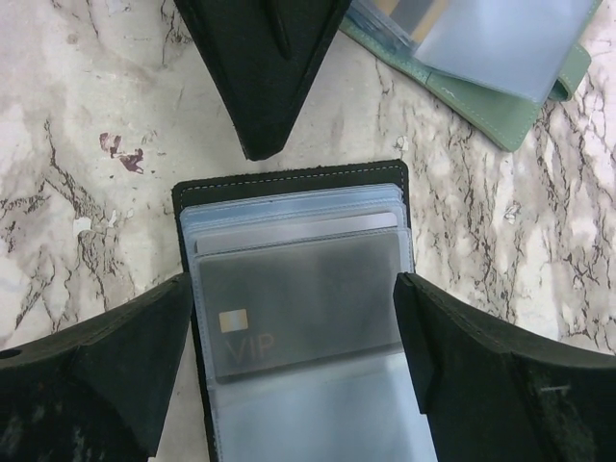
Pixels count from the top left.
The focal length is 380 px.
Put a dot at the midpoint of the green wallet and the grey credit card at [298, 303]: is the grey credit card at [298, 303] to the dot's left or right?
Left.
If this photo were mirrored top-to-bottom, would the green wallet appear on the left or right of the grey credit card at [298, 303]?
Right.
